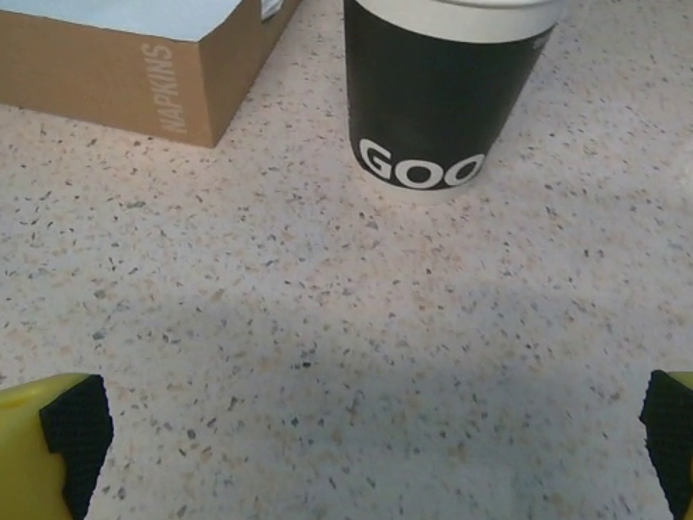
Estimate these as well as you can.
gripper to the brown cardboard napkin box at (100, 51): go left or go right?
Answer: Left
how far do I still have to push forward to be even with the brown cardboard napkin box at (100, 51)
Answer: Roughly 165 mm
Teleop question: on the wrist feed, do I drive up or down to aim at the brown cardboard napkin box at (100, 51)?
Answer: Up
